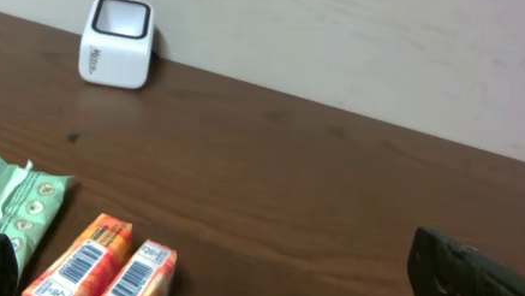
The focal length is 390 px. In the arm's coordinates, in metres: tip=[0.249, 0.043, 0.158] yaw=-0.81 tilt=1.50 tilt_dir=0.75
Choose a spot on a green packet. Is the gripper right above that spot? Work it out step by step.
Green packet: at (5, 201)
Spot straight below the gripper: below the picture
Offset right in the picture ≈ -0.125 m
Offset up in the picture ≈ 0.153 m
Picture right, in the arm's axes = (cos(yaw), sin(yaw)) = (cos(-0.81), sin(-0.81)) = (0.689, -0.724)
Picture up, in the arm's axes = (-sin(yaw), cos(yaw)) = (0.724, 0.689)
Move = offset right * picture right + offset up * picture up = -0.125 * (0.689, -0.724) + 0.153 * (0.724, 0.689) = (0.025, 0.196) m
New position = tip + move = (0.249, 0.043) + (0.025, 0.196) = (0.274, 0.239) m
Length of the move = sqrt(0.025^2 + 0.196^2) = 0.198 m
Lined up (within 0.02 m)? 0.198 >= 0.02, so no
